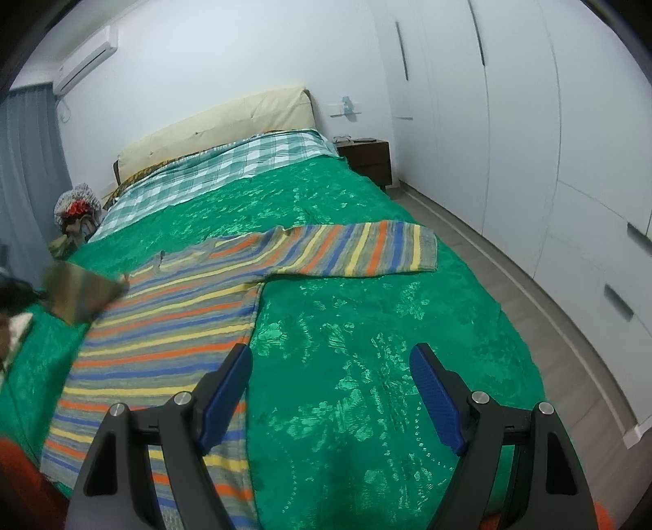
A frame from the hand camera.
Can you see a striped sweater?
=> yes
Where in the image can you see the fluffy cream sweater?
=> No fluffy cream sweater in view, so I can't say.
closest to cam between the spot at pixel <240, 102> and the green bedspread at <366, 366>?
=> the green bedspread at <366, 366>
